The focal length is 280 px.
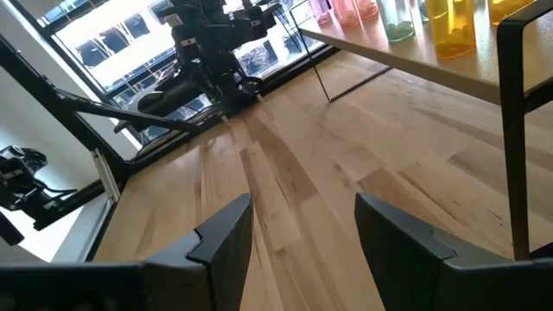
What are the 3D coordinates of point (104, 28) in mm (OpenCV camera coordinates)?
(-1910, -1384, 2994)

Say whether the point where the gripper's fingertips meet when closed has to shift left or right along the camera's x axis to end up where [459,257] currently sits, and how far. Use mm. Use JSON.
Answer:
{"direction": "right", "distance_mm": 27}

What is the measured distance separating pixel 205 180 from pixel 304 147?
20.1cm

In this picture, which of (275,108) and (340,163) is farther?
(275,108)

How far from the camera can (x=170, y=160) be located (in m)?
0.68

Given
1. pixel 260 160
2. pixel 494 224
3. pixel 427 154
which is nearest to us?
pixel 494 224

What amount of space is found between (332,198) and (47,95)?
659 mm

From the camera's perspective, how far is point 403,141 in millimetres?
358

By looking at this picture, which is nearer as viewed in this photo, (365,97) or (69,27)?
(365,97)

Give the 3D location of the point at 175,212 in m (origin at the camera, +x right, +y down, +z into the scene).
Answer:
(-0.182, 0.098, 0.481)

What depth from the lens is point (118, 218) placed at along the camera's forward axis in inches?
22.44

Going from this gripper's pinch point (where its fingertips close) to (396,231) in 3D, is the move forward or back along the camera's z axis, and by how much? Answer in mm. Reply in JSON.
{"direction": "back", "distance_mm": 34}

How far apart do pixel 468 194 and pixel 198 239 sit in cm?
27.6

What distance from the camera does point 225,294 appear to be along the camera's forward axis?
0.226 feet

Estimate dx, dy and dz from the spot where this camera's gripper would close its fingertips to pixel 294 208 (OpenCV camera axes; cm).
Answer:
(0.5, 4.8, 24.6)

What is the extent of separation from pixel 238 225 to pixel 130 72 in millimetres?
3748

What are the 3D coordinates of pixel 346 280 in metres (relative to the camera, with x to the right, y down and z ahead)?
(0.058, 0.113, 0.253)

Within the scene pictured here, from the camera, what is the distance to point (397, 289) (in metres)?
0.08

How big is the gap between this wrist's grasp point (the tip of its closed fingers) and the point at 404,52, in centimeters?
16.7

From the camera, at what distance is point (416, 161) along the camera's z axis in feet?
1.06

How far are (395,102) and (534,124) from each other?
0.576 ft

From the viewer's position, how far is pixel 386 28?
242mm

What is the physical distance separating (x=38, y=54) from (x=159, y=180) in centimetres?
326.6

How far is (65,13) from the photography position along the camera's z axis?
2860mm

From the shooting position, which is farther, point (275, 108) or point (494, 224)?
point (275, 108)

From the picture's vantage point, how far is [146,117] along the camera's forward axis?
692mm

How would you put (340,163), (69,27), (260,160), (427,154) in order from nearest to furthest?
(427,154)
(340,163)
(260,160)
(69,27)
